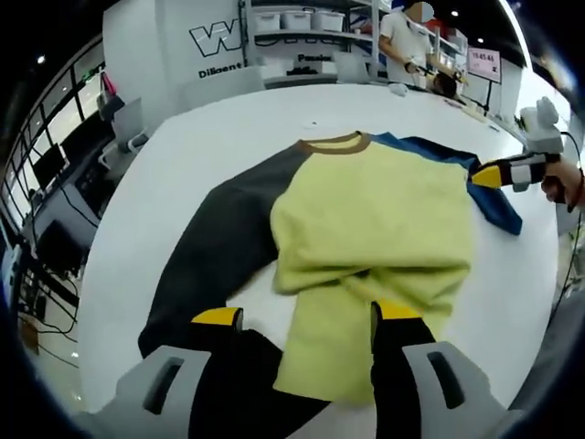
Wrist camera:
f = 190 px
the spot at (443, 325) depth from viewpoint: 109 mm
range the spot at (167, 313) to the spot at (174, 177): 244 mm
the spot at (166, 115) → the spot at (178, 241) length: 2383 mm
depth of the spot at (370, 359): 103 mm
the spot at (174, 177) depth value: 282 mm
the spot at (167, 313) depth (from camera): 120 mm
depth of the spot at (142, 168): 337 mm
farther from camera (the spot at (166, 115) vs the spot at (178, 241)): The spot at (166, 115)
